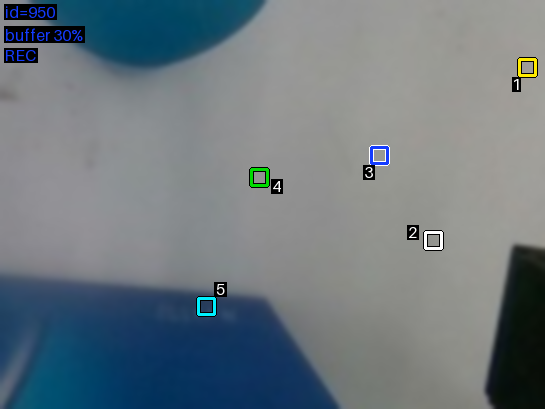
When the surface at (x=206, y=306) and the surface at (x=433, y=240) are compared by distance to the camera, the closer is the surface at (x=206, y=306).
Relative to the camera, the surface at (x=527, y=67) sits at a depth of 325 millimetres.
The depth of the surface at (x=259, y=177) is 303 millimetres.
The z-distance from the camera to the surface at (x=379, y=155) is 315 millimetres.
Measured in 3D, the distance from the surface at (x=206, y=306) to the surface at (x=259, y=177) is 61 millimetres.
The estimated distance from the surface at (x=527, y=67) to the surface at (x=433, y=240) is 84 millimetres.
